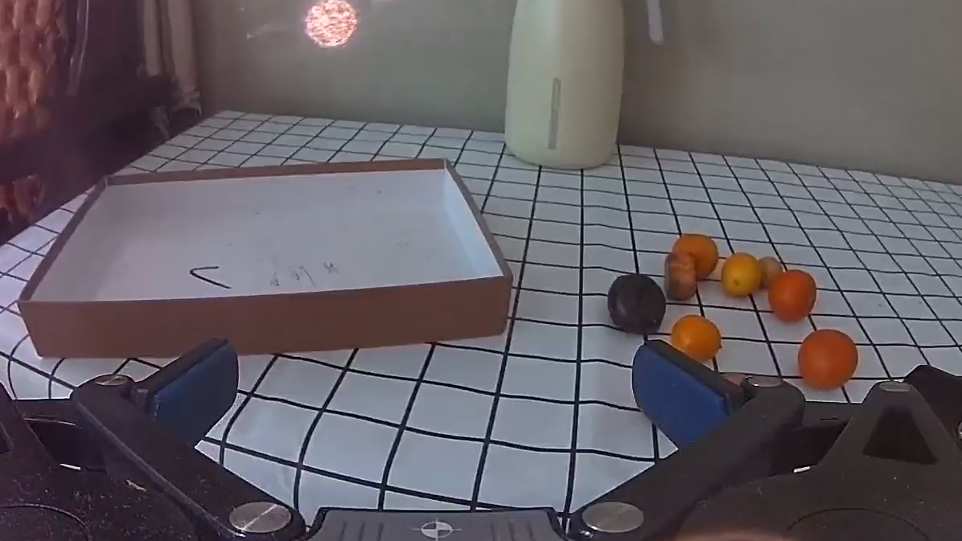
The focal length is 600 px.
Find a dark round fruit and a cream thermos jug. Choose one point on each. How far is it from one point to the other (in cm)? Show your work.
Dark round fruit: at (636, 302), depth ≈ 38.9 cm
Cream thermos jug: at (569, 30), depth ≈ 60.7 cm
Difference across the image ≈ 24.9 cm
Depth difference = 60.7 - 38.9 = 21.8 cm
Distance = sqrt(difference across the image^2 + depth difference^2) = sqrt(24.9^2 + 21.8^2) = 33.1 cm
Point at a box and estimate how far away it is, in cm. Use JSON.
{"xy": [323, 255], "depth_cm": 48.4}
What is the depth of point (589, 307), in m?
0.428
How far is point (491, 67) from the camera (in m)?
0.780
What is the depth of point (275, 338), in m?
0.366
